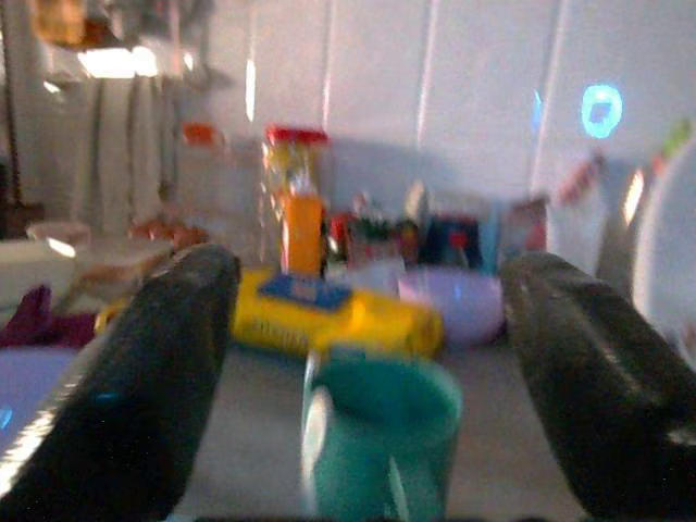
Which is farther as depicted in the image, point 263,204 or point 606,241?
point 263,204

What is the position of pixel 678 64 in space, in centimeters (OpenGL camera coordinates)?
(39.5, 22.5, -52.5)

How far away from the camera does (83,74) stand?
1.050 meters

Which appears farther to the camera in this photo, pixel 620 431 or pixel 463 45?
pixel 463 45

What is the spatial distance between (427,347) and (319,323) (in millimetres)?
107

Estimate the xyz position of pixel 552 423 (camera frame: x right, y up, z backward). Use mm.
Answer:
(36, -29, -77)

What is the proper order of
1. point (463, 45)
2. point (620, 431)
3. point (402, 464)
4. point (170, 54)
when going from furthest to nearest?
point (170, 54), point (463, 45), point (402, 464), point (620, 431)

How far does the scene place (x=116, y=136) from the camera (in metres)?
1.033

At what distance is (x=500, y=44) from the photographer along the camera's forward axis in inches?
24.42

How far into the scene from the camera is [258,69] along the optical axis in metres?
0.836

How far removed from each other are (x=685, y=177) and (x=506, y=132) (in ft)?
0.875

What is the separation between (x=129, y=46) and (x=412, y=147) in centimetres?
65.5

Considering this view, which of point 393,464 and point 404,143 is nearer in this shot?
point 393,464

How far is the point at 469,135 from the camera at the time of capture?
25.82 inches

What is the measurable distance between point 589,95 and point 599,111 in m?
0.025

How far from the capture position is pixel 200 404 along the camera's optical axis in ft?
0.243

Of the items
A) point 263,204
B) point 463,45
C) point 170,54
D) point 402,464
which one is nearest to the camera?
point 402,464

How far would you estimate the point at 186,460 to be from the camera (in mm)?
70

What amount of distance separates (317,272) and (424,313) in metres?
0.216

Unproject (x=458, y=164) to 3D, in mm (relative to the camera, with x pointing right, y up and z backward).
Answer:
(171, 136, -669)

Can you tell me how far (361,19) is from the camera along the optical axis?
71.9 cm

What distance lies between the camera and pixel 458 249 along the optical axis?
59.3 cm
